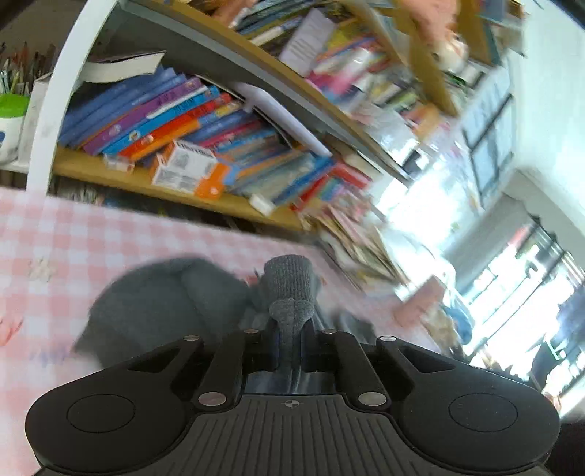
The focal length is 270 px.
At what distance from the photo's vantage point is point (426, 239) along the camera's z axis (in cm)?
226.2

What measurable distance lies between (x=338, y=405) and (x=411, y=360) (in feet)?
0.115

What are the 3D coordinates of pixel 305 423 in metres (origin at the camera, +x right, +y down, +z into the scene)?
(0.003, 0.037, 0.051)

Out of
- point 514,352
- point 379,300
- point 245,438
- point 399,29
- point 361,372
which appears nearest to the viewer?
point 245,438

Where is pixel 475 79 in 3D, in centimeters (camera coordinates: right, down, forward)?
(71.9, -68.3, 72.9)

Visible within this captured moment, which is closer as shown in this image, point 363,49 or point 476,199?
point 363,49

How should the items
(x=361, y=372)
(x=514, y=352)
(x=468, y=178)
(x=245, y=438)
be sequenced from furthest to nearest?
(x=514, y=352) → (x=468, y=178) → (x=361, y=372) → (x=245, y=438)

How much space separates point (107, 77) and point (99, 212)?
205 mm

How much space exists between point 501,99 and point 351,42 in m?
1.661

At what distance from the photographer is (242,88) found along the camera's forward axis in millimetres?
415

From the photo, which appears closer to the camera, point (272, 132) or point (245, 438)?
point (245, 438)

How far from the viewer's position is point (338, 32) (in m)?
0.422

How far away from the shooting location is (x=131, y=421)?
0.149 feet

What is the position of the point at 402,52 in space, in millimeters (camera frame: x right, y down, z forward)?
(255, -463, 470)

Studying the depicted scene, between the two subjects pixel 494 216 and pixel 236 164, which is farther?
pixel 494 216

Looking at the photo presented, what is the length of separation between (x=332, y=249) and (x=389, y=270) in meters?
0.172

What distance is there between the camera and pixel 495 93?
1.170m

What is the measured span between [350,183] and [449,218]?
1.904 metres

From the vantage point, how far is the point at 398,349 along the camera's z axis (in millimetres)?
84

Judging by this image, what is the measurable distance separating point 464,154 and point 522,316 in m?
2.651

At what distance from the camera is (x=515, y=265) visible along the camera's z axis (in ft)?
8.906

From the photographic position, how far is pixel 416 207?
1.688 m

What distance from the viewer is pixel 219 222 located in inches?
22.35
